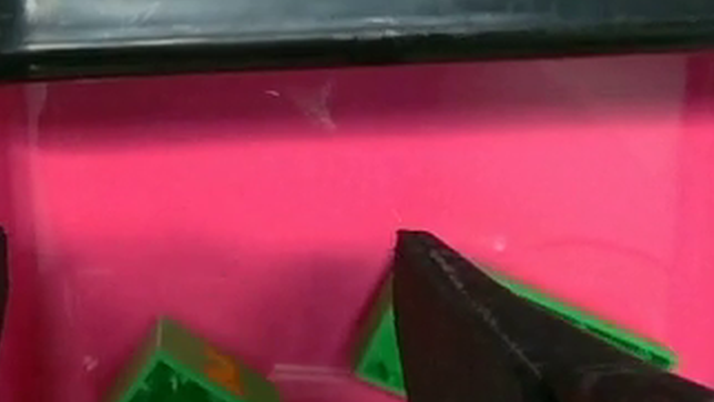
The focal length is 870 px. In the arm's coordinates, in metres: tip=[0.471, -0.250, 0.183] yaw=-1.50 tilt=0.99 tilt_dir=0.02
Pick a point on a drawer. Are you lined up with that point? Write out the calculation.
Drawer: at (114, 212)
Where the gripper would land if it went straight down: (189, 247)
Offset right in the picture ≈ -0.016 m
Offset up in the picture ≈ 0.007 m
Picture right, in the arm's axes = (cos(yaw), sin(yaw)) = (cos(-1.50), sin(-1.50)) = (0.071, -0.997)
Picture up, in the arm's axes = (-sin(yaw), cos(yaw)) = (0.997, 0.071)
Move = offset right × picture right + offset up × picture up = -0.016 × (0.071, -0.997) + 0.007 × (0.997, 0.071) = (0.006, 0.016) m
Goal = tip + move = (0.471, -0.250) + (0.006, 0.016) = (0.477, -0.234) m
Length of the move = √(0.006² + 0.016²) = 0.017 m
Lined up (within 0.02 m)? 0.017 < 0.02, so yes
